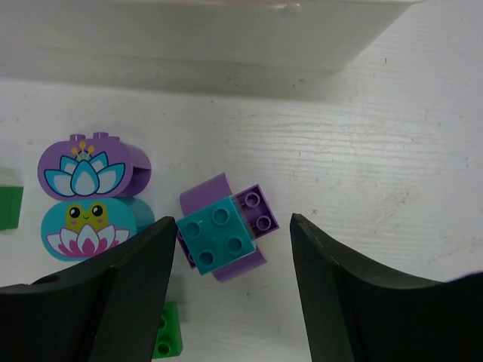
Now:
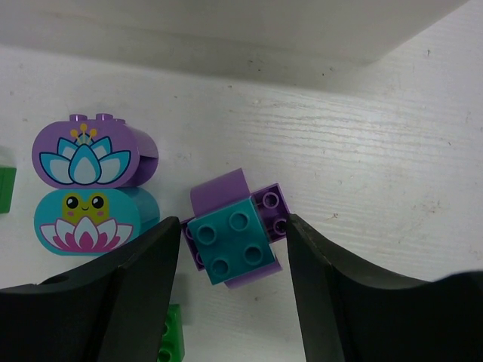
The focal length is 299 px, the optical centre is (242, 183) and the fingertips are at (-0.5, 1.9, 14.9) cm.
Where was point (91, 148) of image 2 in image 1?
[90, 163]
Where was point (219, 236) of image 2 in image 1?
[203, 230]
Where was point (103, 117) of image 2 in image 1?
[100, 135]
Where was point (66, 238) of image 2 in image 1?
[70, 245]
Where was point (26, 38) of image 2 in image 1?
[29, 71]
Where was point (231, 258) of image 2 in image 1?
[215, 249]
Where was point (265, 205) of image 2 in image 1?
[247, 204]
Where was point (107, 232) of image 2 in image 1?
[107, 237]
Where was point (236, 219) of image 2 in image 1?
[218, 214]
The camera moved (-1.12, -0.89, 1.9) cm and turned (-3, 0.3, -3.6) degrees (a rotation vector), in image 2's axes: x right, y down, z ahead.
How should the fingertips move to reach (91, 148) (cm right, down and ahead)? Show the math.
Match in image 1: (90, 163)
Lens distortion: small
With the camera's turn undone = (90, 163) rotated by (3, -0.3, 3.6) degrees = (89, 137)
Disparity in y = 137 - 148 = -11 px
Pixels from centre = 137 - 183 = -46 px
Depth = (focal length * move down - pixels from centre * move ahead) / disparity = (299 * (-0.89) - (-46) * 1.9) / (-11) = (-266.11 - (-87.4)) / (-11) = -178.71 / (-11) = 16.2 cm
Right of the camera = (x - centre x) * depth / focal length = (91 - 242) * 16.2 / 299 = -8.2 cm
Down from the camera = (y - centre y) * depth / focal length = (148 - 183) * 16.2 / 299 = -1.9 cm
Offset = (right, down, depth) - fingertips = (-8.2, -1.9, 16.2) - (-0.5, 1.9, 14.9) = (-7.7, -3.8, 1.3) cm
Between the fingers? no
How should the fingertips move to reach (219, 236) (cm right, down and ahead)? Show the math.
Match in image 1: (203, 230)
Lens distortion: small
With the camera's turn undone = (203, 230) rotated by (3, -0.3, 3.6) degrees = (199, 212)
Disparity in y = 212 - 236 = -24 px
Pixels from centre = 212 - 183 = 29 px
Depth = (focal length * move down - pixels from centre * move ahead) / disparity = (299 * (-0.89) - 29 * 1.9) / (-24) = (-266.11 - 55.1) / (-24) = -321.21 / (-24) = 13.4 cm
Right of the camera = (x - centre x) * depth / focal length = (219 - 242) * 13.4 / 299 = -1.0 cm
Down from the camera = (y - centre y) * depth / focal length = (236 - 183) * 13.4 / 299 = 2.4 cm
Offset = (right, down, depth) - fingertips = (-1.0, 2.4, 13.4) - (-0.5, 1.9, 14.9) = (-0.5, 0.5, -1.5) cm
Between the fingers? yes
